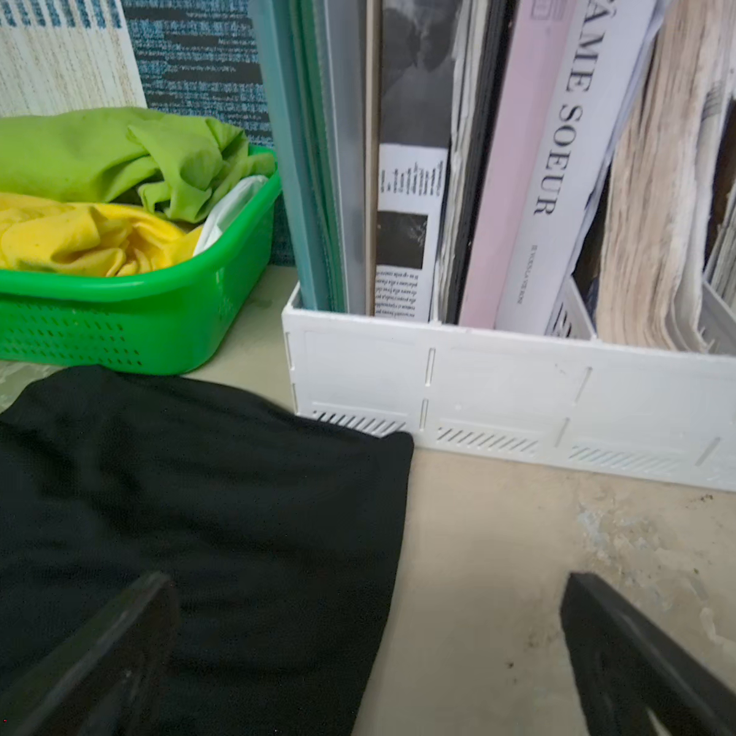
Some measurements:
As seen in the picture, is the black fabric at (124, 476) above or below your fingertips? above
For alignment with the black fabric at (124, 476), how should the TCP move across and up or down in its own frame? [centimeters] 15cm to the left, then 8cm down
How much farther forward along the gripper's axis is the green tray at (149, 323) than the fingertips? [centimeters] approximately 19cm
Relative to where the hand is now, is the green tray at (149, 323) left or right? left
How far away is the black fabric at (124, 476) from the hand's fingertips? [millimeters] approximately 210mm
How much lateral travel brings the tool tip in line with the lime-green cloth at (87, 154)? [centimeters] 21cm to the left
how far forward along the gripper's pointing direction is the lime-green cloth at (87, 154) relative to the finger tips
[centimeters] approximately 26cm
